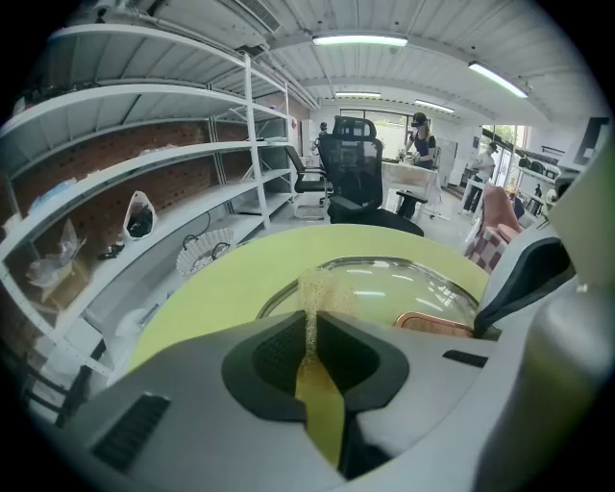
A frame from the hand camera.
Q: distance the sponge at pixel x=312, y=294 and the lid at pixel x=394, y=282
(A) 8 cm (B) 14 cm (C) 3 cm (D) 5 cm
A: (B)
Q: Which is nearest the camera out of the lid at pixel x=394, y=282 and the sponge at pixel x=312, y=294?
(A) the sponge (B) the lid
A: (A)
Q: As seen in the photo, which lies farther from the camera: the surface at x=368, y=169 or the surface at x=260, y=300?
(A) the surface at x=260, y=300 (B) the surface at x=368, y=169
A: (B)
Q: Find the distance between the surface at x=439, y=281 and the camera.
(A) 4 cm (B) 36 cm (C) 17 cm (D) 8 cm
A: (C)
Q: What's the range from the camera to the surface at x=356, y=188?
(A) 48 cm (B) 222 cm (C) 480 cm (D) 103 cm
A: (D)
